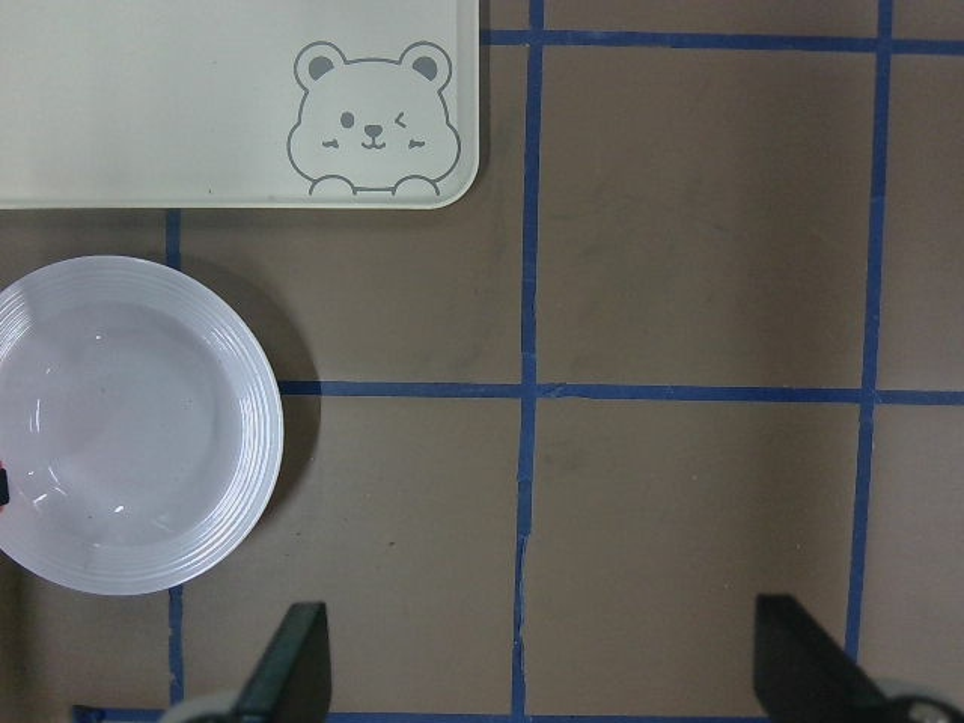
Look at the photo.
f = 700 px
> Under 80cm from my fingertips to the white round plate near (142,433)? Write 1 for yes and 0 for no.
1
